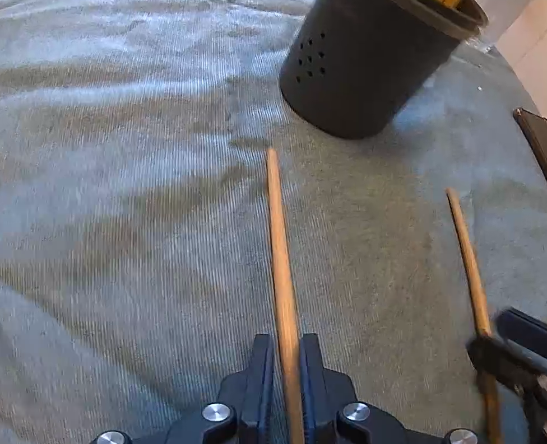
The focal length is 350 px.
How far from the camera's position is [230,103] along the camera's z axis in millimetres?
180

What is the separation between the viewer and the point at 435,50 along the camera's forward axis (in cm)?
13.1

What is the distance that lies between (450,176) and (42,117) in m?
0.247

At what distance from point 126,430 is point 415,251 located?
15.9 cm

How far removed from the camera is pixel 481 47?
1.163ft

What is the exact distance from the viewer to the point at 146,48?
0.185 metres

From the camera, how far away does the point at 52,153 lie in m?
0.139

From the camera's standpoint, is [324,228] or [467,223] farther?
[467,223]

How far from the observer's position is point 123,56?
0.178m

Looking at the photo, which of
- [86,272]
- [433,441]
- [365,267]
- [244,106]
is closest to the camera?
[433,441]

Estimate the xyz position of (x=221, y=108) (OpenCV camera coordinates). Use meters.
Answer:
(-0.028, -0.061, 0.176)

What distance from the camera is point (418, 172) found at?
20.0 cm

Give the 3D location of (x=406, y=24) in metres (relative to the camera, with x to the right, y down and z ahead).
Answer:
(0.054, -0.084, 0.120)

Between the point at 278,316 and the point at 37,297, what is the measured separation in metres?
0.098

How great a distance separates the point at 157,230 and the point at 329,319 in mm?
81

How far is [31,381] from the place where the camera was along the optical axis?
96 millimetres

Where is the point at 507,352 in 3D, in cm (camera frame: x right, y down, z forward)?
(11.5, 6.1, 13.1)

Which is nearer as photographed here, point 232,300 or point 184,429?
point 184,429

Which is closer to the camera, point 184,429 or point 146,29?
point 184,429

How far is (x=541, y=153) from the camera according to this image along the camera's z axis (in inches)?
10.75

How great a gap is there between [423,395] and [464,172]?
15.6 centimetres

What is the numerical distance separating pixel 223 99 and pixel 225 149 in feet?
0.115

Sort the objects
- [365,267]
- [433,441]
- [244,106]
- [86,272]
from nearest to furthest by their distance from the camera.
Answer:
[433,441], [86,272], [365,267], [244,106]
